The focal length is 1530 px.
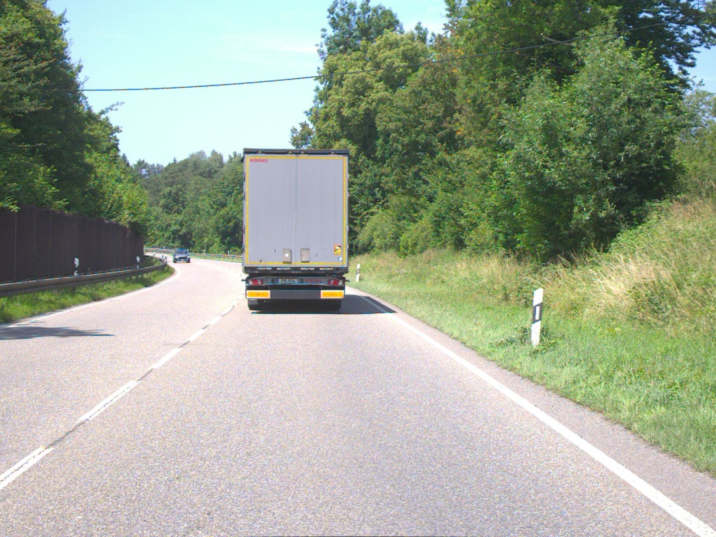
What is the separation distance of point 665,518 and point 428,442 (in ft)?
12.1

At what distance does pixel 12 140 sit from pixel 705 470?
42.6 m

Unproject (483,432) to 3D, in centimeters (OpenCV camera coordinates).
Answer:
(104, 136, 1276)

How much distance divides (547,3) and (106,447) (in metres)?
41.3

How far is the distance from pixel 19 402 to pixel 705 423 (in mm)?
6731

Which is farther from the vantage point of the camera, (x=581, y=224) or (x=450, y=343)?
(x=581, y=224)

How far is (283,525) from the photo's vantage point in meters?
8.40

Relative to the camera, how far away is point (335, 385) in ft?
56.0

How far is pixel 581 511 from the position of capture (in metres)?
9.06

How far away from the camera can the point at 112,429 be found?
12905mm

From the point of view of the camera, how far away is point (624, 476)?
33.9 feet

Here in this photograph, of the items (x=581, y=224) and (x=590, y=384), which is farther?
(x=581, y=224)

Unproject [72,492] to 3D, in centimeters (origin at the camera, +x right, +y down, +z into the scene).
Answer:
(-178, 139, 956)

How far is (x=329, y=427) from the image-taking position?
1307 cm

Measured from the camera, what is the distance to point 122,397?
50.5 ft

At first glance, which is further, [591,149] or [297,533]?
[591,149]

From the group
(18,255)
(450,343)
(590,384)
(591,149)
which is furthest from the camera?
(18,255)

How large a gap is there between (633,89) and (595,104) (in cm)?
199

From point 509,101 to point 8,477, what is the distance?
127ft

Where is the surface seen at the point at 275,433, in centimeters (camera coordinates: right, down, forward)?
(-67, 135, 1258)

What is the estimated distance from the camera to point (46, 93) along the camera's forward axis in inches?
2400

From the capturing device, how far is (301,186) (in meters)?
36.1

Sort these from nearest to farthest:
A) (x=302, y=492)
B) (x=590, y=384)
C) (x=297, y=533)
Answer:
1. (x=297, y=533)
2. (x=302, y=492)
3. (x=590, y=384)
